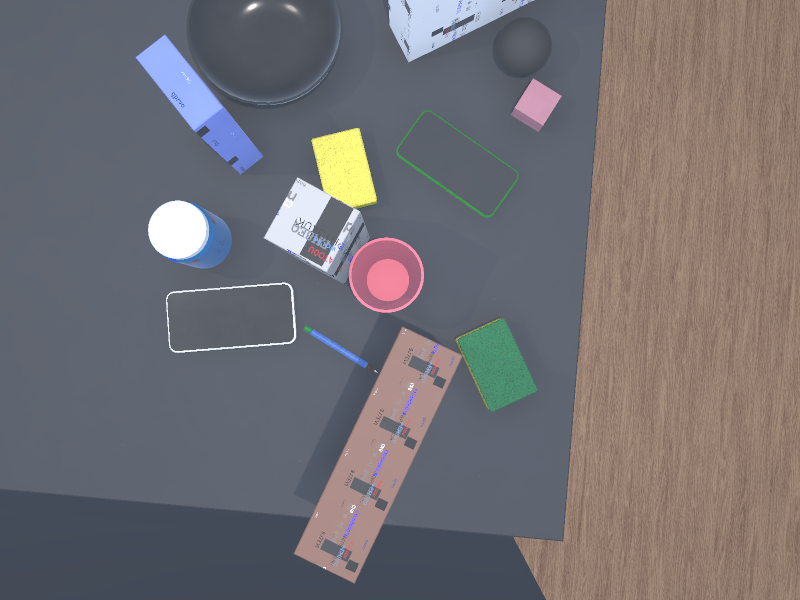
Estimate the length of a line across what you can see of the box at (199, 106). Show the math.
Physical size: about 3.7 cm
Edge pixels: (184, 118), (214, 95)
Size in pixels = sqrt((214 - 184)^2 + (118 - 95)^2) = 38 px
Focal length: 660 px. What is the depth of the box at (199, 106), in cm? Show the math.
Depth = focal length * physical size / size in pixels = 660 * 3.7 / 38 = 64.3 cm
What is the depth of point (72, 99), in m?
0.834
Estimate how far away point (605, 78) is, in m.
1.536
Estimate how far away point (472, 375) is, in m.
0.804
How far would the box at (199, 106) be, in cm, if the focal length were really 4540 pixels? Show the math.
Depth = focal length * physical size / size in pixels = 4540 * 3.7 / 38 = 442.1 cm
